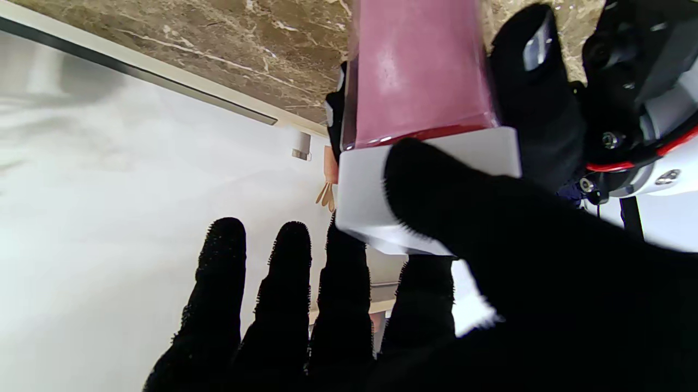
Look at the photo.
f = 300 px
[request] Which object has the greater depth, the surface at (24, 256) or the surface at (126, 308)?
[reply] the surface at (126, 308)
[request] Which object has the greater depth, the surface at (51, 104) or the surface at (127, 75)?
[reply] the surface at (127, 75)
[request] Which object has the greater depth, the surface at (52, 189) or the surface at (207, 184)?
[reply] the surface at (207, 184)
